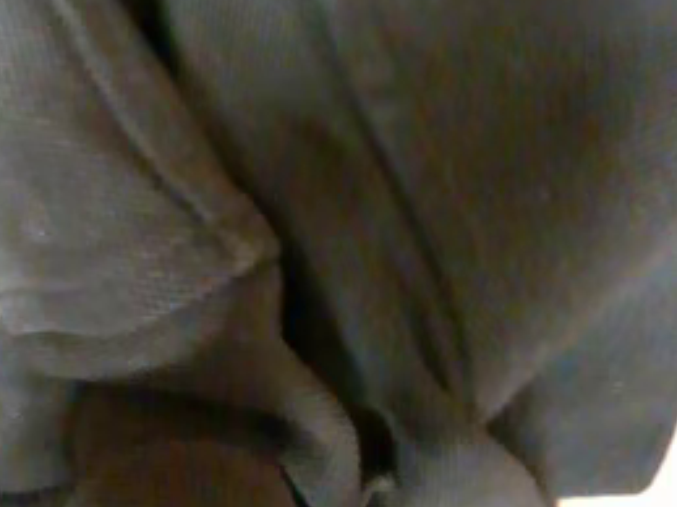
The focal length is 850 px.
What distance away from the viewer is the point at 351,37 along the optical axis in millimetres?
114

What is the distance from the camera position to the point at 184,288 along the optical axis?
108mm

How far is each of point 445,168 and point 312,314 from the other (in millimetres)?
26

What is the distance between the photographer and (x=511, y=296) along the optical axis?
12.1 cm

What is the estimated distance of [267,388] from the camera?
0.109 m

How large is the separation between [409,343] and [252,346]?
0.022m

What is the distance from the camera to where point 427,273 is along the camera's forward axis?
11.9 cm

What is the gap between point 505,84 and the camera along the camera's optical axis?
120 millimetres

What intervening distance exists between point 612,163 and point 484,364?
0.031 m

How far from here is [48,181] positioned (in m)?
0.105

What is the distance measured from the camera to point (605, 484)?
16.2cm

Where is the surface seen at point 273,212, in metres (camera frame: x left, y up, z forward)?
(0.009, 0.005, 0.116)

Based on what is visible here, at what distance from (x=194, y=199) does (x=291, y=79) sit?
0.069 ft

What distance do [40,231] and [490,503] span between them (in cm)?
7.9

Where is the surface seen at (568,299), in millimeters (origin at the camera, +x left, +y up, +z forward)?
(-30, -7, 124)

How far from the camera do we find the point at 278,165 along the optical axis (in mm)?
116

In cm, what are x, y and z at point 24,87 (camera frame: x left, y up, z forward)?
(3.9, 2.1, 10.2)

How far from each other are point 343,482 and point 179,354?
0.027 metres
